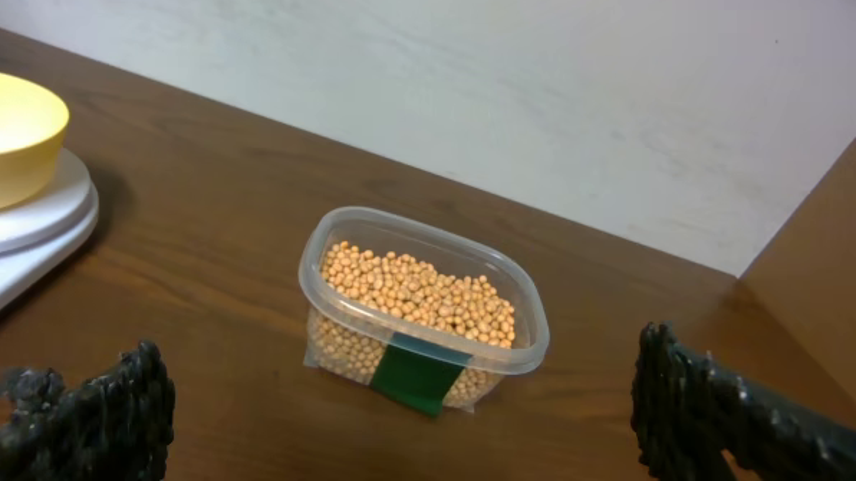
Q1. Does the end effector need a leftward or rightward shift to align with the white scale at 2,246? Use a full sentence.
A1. With the gripper as reference, the white scale at 2,246 sits to the left.

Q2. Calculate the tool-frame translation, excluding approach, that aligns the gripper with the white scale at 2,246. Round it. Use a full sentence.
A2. In the end effector's frame, pointing the fingers straight at the white scale at 2,246 calls for a shift of 9 inches to the left and 2 inches down.

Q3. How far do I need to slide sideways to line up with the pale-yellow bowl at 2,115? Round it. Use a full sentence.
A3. Compared with the fingertips, the pale-yellow bowl at 2,115 sits off to the side by 10 inches to the left.

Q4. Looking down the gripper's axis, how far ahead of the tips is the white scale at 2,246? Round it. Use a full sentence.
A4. Counting only the direction the gripper points, the white scale at 2,246 is ahead of the jaw tips by 6 inches.

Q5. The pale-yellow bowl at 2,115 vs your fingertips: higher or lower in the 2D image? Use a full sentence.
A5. In the 2D image, the pale-yellow bowl at 2,115 appears higher than the fingertips.

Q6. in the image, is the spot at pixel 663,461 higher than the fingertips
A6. No.

